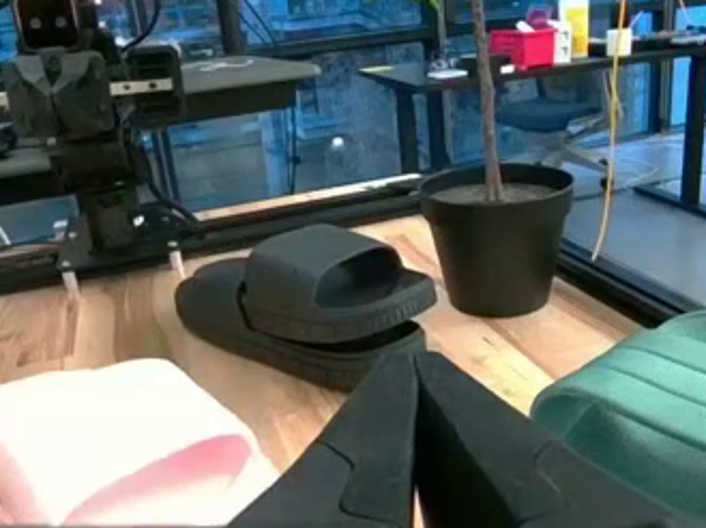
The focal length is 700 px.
Q1. When passing the pink slide at [108, 445] over to the black slide at [331, 290], does the object travel leftward in the photo?
1: no 2: yes
A1. 1

Q2. To find the pink slide at [108, 445] in the image after spotting the black slide at [331, 290], should I look left or right?
1: left 2: right
A2. 1

Q3. With +z pointing forward from the camera, does the black slide at [331, 290] have the lesser z coordinate compared with the pink slide at [108, 445]?
1: no 2: yes
A3. 1

